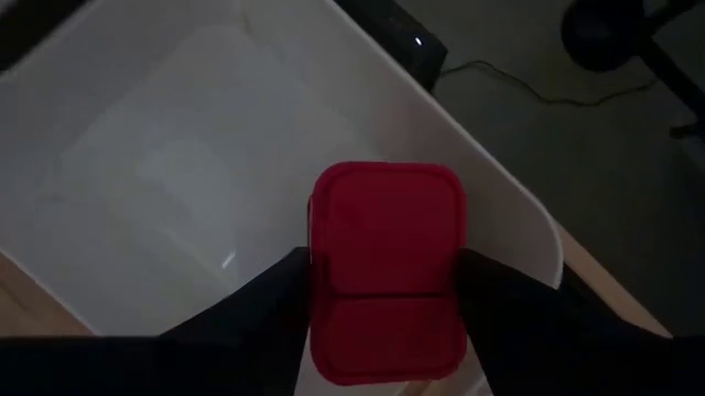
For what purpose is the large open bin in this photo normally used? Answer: Holding or storing items
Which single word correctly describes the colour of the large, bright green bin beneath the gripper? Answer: White
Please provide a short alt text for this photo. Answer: A gripper holds a red object with rounded corners above an open white bin in dim light.
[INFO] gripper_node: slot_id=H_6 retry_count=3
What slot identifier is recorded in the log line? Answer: The recorded slot identifier is H_6.
